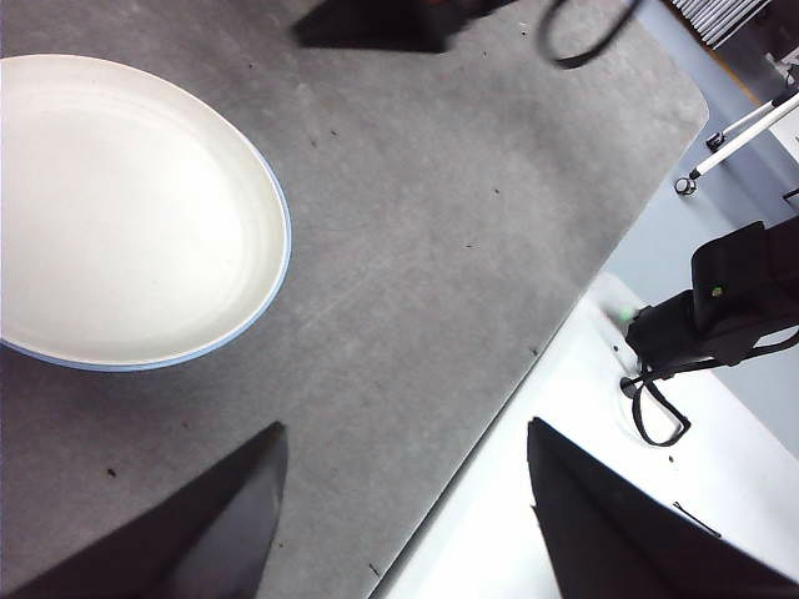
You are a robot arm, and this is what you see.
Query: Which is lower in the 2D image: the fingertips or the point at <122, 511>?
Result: the point at <122, 511>
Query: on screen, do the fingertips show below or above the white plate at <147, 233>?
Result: below
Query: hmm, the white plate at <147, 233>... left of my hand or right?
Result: left
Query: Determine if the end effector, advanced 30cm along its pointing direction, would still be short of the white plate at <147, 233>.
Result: nope
